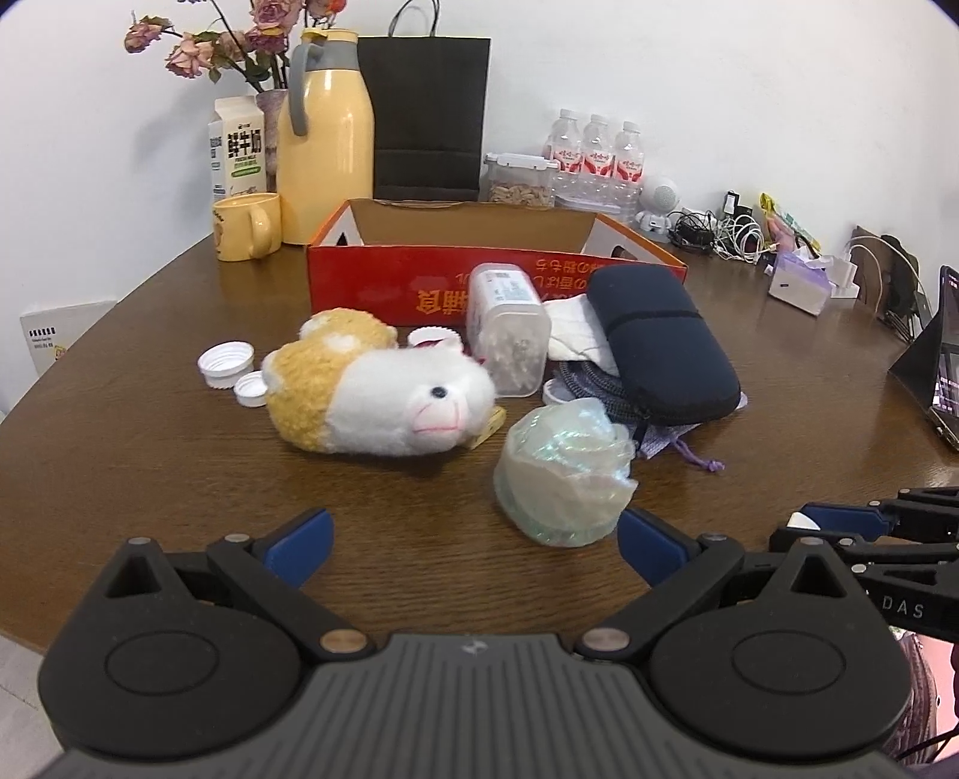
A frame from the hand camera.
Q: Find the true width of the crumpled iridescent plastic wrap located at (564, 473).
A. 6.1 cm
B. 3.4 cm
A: A.
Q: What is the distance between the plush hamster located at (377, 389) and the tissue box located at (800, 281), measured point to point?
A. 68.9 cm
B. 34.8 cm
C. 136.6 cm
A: A.
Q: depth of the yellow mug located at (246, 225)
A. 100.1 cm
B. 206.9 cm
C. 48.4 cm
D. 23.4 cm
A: C.
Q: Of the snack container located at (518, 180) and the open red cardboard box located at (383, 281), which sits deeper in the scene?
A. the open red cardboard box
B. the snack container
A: B.
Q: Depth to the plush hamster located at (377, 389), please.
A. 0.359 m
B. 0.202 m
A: B.
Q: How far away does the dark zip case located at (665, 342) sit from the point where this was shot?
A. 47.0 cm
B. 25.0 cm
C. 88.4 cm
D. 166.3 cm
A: B.
